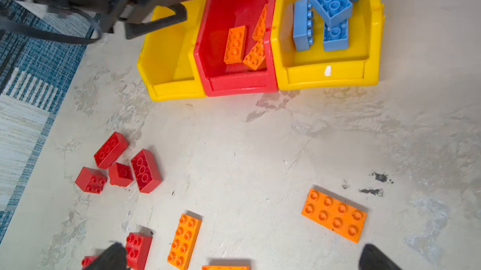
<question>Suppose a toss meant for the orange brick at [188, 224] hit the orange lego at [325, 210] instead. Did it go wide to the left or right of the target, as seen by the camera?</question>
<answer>right</answer>
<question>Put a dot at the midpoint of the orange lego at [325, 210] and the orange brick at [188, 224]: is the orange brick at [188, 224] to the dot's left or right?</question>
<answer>left</answer>
